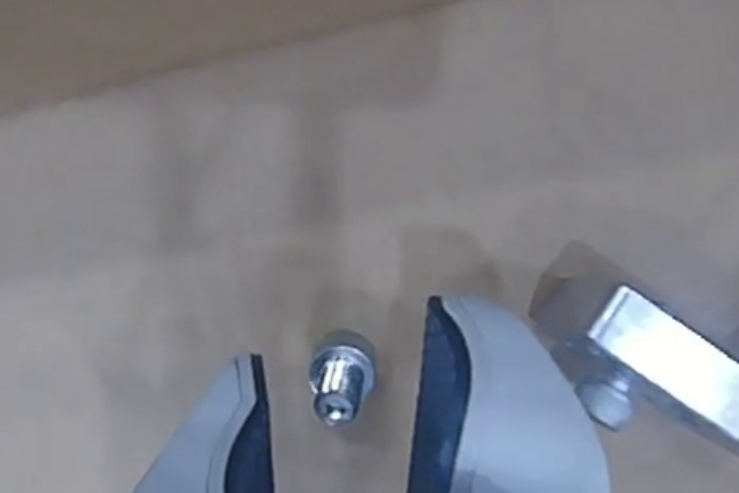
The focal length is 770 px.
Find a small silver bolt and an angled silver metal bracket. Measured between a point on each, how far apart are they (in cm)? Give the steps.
Small silver bolt: at (342, 385), depth ≈ 13.8 cm
Angled silver metal bracket: at (703, 360), depth ≈ 11.5 cm
Difference across the image ≈ 5.3 cm
Depth difference = 13.8 − 11.5 = 2.3 cm
Distance = √(difference across the image² + depth difference²) = √(5.3² + 2.3²) = 5.8 cm
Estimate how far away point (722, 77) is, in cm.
12.3
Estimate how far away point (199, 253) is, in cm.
14.1
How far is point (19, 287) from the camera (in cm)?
14.7
